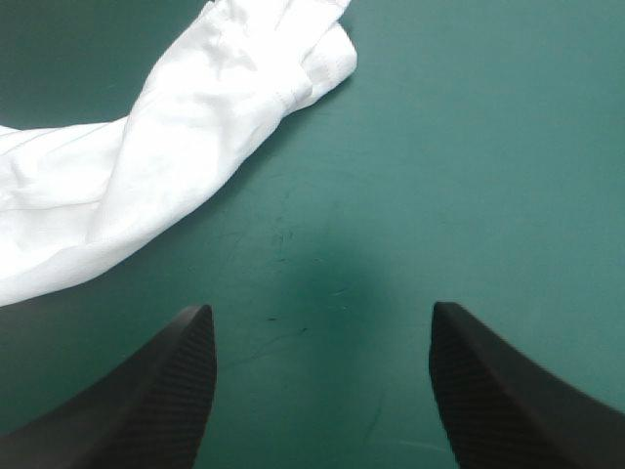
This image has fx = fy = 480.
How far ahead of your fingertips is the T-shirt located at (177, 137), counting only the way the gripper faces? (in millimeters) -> about 182 millimeters
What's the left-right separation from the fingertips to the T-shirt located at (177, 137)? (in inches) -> 3.2 inches to the left
